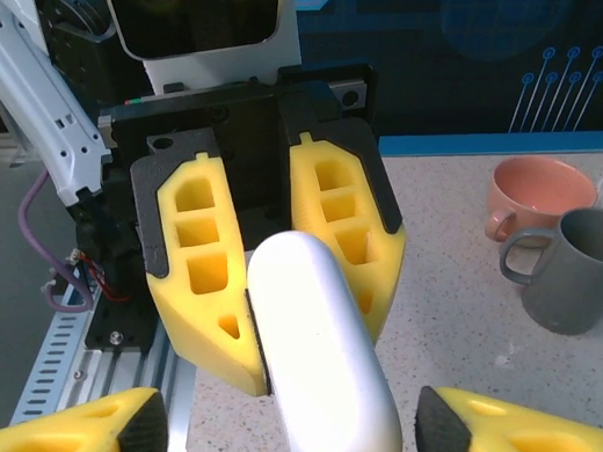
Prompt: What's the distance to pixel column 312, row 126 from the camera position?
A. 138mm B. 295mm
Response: A

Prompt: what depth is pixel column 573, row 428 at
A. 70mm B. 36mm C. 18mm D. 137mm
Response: A

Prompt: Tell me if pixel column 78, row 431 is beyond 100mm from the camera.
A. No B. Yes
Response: A

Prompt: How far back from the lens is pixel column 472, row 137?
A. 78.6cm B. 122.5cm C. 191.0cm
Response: A

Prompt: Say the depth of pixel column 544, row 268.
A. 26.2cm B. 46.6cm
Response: B

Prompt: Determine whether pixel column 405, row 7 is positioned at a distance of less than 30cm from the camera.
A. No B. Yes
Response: A

